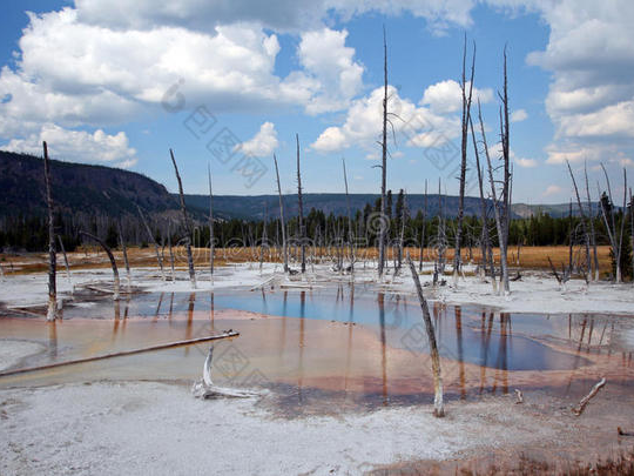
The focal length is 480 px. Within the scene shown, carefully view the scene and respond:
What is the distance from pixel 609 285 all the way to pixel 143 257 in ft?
190

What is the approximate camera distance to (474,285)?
32.1 metres

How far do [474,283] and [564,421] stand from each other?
24876mm

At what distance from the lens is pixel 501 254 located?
24.7 m

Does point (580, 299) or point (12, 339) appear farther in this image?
point (580, 299)

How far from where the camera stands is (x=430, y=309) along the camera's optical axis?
22330 millimetres

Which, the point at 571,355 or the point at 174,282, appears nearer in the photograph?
the point at 571,355

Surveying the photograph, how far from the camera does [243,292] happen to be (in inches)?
1217

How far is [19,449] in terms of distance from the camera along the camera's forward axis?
24.2ft

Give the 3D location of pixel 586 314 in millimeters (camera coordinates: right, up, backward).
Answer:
(11597, -3287, -20471)

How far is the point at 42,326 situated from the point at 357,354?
12.2 meters

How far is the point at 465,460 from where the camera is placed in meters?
7.26

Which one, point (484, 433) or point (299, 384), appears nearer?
point (484, 433)

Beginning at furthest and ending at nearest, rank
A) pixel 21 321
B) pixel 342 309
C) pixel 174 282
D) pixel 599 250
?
pixel 599 250 → pixel 174 282 → pixel 342 309 → pixel 21 321

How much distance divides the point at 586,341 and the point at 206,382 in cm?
1270

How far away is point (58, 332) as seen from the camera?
17038mm

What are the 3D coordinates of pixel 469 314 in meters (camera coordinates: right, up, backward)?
(6.79, -3.41, -21.25)

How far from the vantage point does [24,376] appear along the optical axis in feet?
37.1

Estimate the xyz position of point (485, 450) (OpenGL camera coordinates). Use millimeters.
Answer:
(2672, -3371, -7548)

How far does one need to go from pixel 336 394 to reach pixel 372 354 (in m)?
4.18

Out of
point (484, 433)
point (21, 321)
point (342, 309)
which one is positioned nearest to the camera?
point (484, 433)

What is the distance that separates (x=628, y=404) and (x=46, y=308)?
2303cm

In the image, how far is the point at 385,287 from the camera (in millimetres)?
32582
